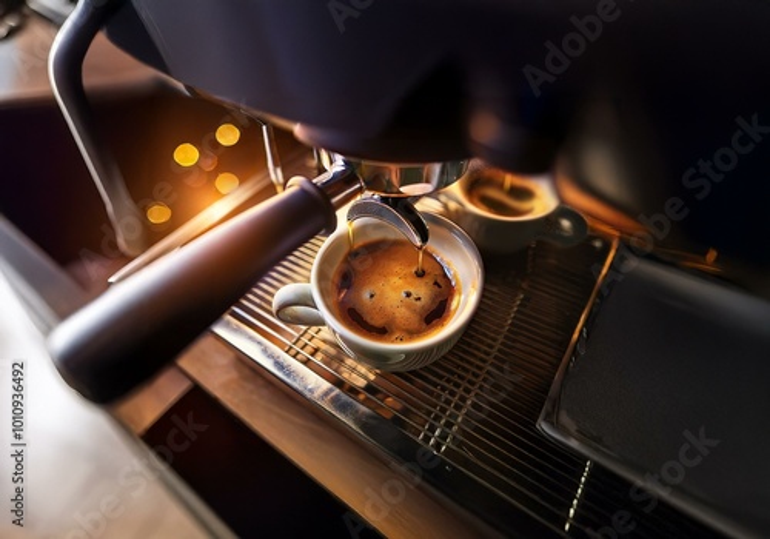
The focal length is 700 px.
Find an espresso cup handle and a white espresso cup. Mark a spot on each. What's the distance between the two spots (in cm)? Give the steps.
Espresso cup handle: at (296, 305), depth: about 28.5 cm
White espresso cup: at (371, 344), depth: about 26.4 cm
Gap in the image plane: about 3.4 cm
Depth gap = 28.5 - 26.4 = 2.1 cm
Total distance = sqrt(gap in the image plane^2 + depth gap^2) = sqrt(3.4^2 + 2.1^2) = 4.0 cm
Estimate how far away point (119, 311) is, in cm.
18.6
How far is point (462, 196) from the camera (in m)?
0.34
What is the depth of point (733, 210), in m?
0.17
